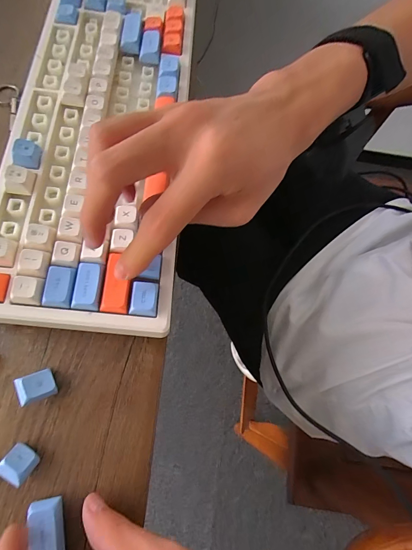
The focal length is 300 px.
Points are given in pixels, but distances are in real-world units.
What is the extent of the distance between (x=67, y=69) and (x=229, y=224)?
0.645 feet

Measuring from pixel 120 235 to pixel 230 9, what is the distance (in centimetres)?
53.7

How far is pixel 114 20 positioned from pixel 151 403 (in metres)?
0.331

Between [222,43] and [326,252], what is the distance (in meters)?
0.446

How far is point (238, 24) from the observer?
1.854ft

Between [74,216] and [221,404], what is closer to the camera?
[74,216]

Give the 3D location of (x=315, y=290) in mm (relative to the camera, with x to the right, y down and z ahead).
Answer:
(139, 22, 411)

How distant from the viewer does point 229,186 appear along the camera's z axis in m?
0.160

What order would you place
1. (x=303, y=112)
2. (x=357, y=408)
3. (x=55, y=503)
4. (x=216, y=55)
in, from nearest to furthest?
(x=55, y=503), (x=303, y=112), (x=357, y=408), (x=216, y=55)

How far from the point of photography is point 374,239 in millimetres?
434

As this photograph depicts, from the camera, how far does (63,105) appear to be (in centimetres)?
23.8

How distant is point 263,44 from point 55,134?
0.578 metres

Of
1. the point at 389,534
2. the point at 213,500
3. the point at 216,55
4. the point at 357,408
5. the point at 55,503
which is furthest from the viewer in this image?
the point at 213,500

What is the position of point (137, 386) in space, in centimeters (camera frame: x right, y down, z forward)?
(-4.9, 7.8, 19.7)

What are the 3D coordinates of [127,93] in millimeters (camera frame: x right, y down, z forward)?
(-71, -158, 260)

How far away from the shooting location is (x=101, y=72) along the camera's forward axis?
25.1cm

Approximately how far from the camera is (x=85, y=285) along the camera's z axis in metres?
0.186

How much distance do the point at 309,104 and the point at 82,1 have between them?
263mm

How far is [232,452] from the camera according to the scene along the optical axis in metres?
0.854

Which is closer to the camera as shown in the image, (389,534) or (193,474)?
(389,534)

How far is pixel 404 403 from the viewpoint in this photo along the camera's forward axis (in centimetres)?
31.9

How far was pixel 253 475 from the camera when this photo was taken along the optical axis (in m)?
0.839

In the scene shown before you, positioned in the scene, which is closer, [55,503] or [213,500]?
[55,503]
